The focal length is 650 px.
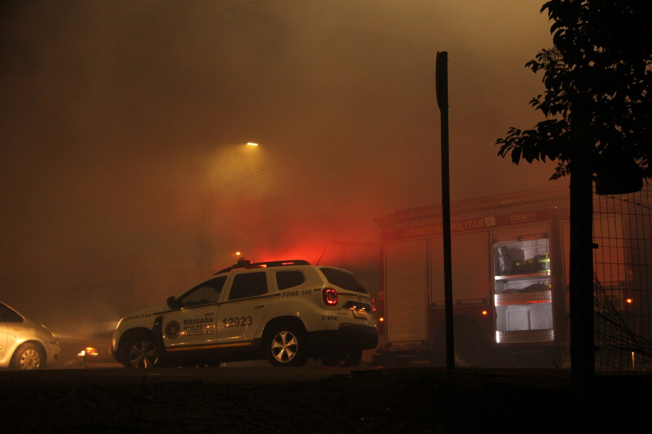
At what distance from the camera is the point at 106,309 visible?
3189cm

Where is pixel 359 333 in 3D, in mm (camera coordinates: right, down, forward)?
(444, 1550, 8664)

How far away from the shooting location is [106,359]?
1273 centimetres

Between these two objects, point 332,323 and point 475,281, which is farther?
point 475,281

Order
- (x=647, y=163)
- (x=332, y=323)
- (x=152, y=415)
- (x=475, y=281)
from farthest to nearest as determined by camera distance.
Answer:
(x=475, y=281) → (x=332, y=323) → (x=647, y=163) → (x=152, y=415)

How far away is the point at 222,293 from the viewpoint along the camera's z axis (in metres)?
9.16

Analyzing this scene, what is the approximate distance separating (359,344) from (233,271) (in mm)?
2075

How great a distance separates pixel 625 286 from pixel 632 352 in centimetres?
425

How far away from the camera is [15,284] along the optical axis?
26.1m

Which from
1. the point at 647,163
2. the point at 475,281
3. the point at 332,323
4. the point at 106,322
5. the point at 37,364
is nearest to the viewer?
the point at 647,163

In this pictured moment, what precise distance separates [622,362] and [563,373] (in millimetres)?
1247

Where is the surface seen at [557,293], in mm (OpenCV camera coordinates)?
(4247, 1406, 11961)

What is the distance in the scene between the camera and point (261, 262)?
360 inches

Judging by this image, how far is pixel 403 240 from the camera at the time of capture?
49.1 ft

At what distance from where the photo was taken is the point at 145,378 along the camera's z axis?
5703 mm

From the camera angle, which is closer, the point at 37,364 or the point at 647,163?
the point at 647,163

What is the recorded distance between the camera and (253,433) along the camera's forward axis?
4070 millimetres

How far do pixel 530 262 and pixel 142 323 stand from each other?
741 centimetres

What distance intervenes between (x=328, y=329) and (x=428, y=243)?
672 cm

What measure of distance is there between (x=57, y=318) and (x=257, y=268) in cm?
2199

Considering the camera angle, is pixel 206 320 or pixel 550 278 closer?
pixel 206 320

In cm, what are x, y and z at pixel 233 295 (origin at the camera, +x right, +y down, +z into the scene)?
(-129, 110, 906)

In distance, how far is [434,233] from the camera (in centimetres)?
1443
